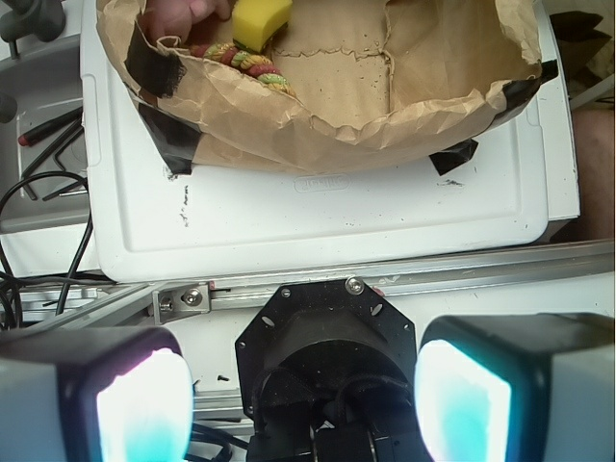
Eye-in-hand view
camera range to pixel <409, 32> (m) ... 0.252
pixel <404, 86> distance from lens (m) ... 0.259
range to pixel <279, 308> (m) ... 0.292
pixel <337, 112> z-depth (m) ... 0.266
